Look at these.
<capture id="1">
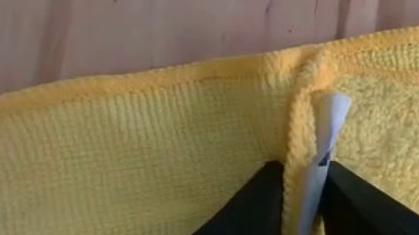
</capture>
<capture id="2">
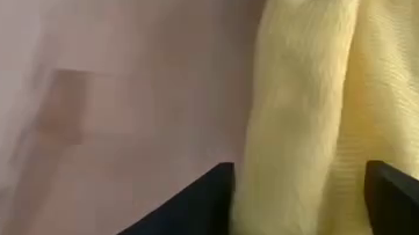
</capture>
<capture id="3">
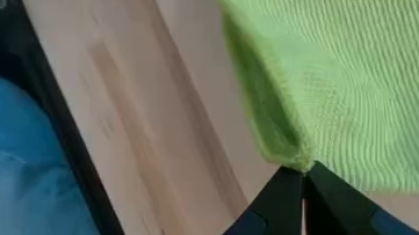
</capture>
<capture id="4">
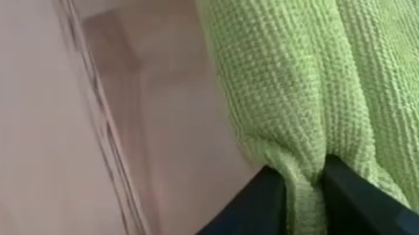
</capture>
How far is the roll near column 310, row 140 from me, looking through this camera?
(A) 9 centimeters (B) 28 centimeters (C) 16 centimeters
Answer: (A)
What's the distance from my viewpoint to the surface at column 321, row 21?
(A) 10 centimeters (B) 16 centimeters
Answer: (A)
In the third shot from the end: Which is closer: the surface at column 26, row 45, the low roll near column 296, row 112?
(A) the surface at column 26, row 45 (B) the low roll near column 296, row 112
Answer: (B)
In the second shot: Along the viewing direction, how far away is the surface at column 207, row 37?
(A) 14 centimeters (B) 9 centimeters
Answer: (A)
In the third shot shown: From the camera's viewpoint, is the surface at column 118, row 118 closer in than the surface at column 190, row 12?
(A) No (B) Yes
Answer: (A)
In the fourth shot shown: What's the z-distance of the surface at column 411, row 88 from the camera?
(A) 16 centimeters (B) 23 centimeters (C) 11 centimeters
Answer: (C)
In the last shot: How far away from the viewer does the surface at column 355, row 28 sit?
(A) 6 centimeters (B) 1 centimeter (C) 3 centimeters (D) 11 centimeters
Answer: (D)
